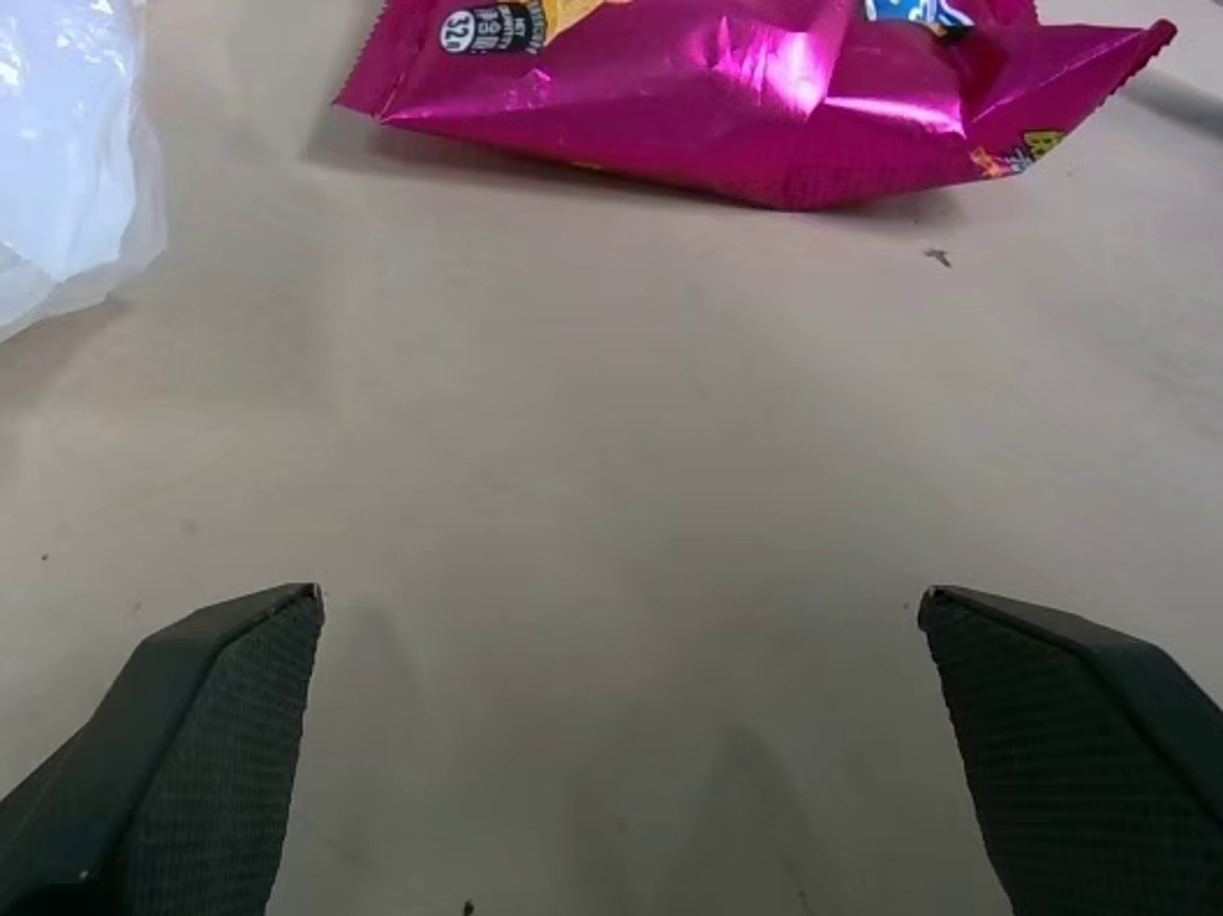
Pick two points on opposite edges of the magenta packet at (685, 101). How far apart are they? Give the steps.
True span ≈ 18.6 cm
Edges: (341, 101), (1101, 101)
Apparent span = 1101 - 341 = 760 px
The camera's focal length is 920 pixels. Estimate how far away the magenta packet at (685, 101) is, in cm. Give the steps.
Distance = focal length · true span / apparent span = 920 · 18.6 / 760 = 22.5 cm
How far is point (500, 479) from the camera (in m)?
0.142
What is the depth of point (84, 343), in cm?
14.7
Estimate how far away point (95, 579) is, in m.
0.120
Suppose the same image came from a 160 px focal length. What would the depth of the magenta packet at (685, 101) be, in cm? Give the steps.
Distance = focal length · true span / apparent span = 160 · 18.6 / 760 = 3.9 cm
